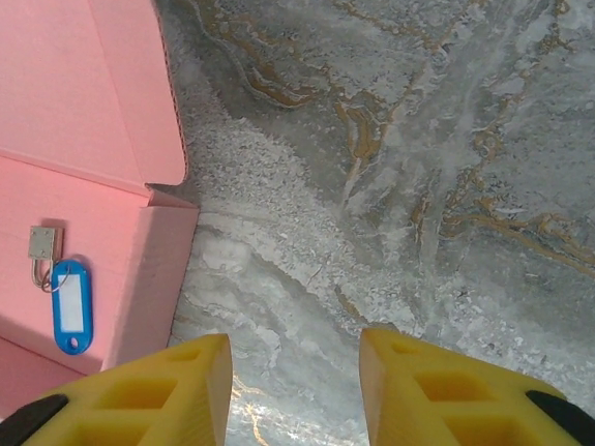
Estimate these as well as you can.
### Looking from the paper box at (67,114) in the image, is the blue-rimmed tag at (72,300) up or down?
Down

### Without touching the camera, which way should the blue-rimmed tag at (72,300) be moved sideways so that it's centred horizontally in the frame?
Right

